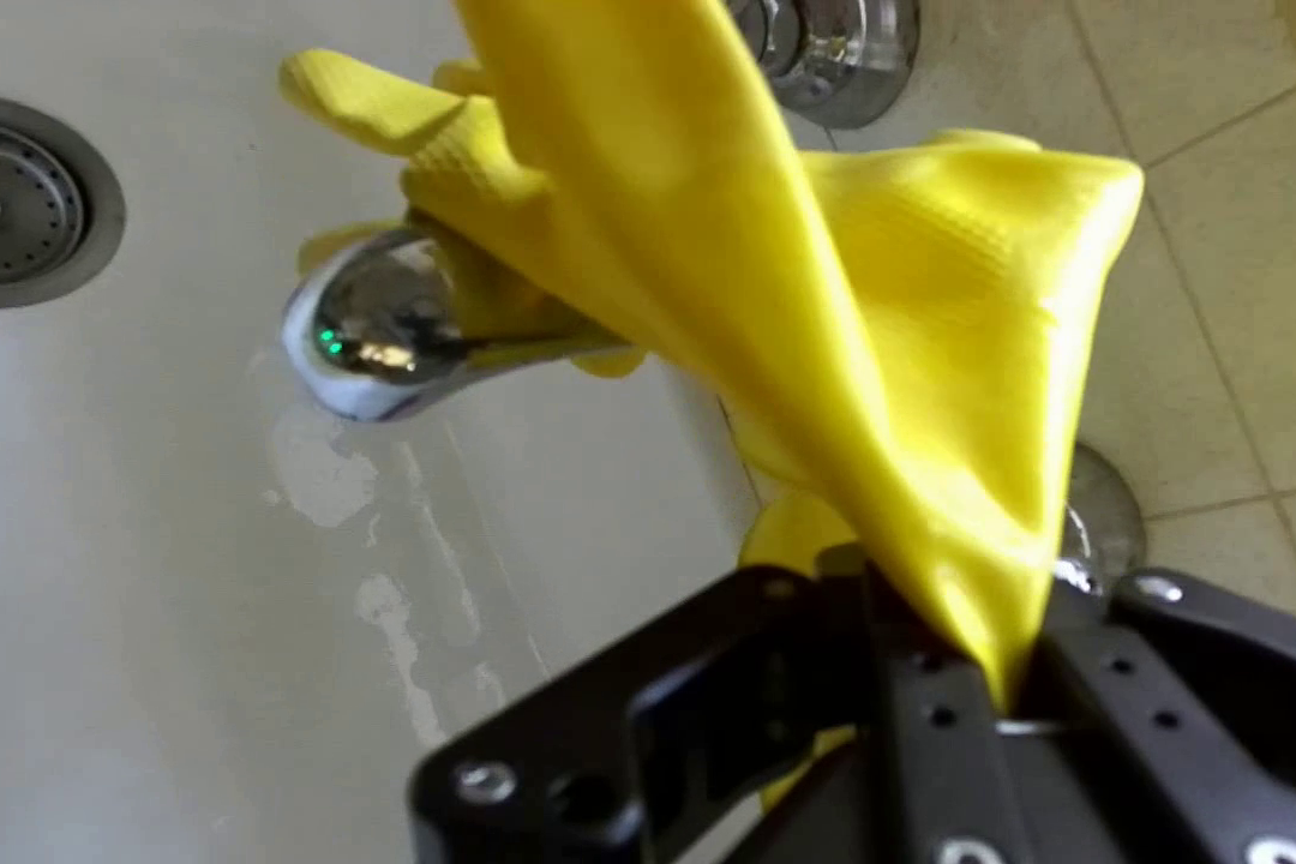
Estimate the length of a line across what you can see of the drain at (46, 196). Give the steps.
Actual size ≈ 9.7 cm
Opposite edges: (46, 115), (46, 299)
Apparent size = 299 - 115 = 184 px
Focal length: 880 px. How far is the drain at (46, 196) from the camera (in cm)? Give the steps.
Depth = focal length × actual size / apparent size = 880 × 9.7 / 184 = 46.4 cm
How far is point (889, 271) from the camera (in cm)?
12.6
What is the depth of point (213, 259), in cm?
47.4
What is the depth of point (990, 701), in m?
0.092
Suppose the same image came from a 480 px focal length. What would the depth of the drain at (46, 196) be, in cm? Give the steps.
Depth = focal length × actual size / apparent size = 480 × 9.7 / 184 = 25.3 cm
